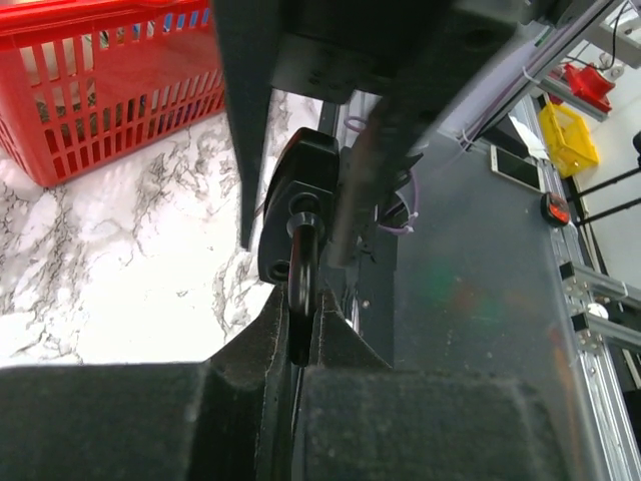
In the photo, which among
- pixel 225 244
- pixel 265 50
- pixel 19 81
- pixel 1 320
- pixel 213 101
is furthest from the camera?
pixel 213 101

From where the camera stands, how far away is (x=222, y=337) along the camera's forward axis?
448 millimetres

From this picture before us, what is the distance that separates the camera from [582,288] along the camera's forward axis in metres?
0.763

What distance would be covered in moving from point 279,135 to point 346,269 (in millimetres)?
247

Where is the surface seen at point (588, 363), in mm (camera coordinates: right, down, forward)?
(467, 208, 684)

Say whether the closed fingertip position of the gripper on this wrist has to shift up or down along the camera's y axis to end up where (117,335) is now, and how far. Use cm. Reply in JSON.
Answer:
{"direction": "down", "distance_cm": 7.4}

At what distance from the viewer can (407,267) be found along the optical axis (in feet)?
2.014

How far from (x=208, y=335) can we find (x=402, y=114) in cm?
37.4

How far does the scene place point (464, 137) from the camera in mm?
848

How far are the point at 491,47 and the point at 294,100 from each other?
627 mm

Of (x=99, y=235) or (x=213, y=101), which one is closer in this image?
(x=99, y=235)

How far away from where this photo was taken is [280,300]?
0.126 m

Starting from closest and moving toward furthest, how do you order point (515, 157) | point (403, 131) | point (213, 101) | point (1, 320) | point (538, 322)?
point (403, 131)
point (1, 320)
point (213, 101)
point (538, 322)
point (515, 157)

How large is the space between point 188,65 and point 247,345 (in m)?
0.437

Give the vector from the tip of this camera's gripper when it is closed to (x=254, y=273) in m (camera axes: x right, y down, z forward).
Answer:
(-0.081, 0.017, 0.354)

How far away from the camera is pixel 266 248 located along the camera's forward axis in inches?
6.28

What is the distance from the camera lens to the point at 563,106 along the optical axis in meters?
2.797

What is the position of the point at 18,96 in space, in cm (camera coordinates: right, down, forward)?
(-24.3, -11.9, 31.0)

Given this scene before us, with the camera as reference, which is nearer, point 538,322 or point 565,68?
point 538,322

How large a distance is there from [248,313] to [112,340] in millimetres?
148

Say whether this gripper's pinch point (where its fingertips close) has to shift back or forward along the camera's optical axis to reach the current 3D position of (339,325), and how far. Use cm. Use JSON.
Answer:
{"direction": "back", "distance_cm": 4.6}

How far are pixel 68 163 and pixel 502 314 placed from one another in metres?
0.655

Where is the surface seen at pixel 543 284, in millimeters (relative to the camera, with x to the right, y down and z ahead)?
(418, 74, 739)

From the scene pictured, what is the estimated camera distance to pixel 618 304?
0.804m

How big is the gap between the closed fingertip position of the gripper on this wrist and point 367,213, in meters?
0.044

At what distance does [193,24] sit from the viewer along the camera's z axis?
38.4 centimetres

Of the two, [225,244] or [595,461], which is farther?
[595,461]
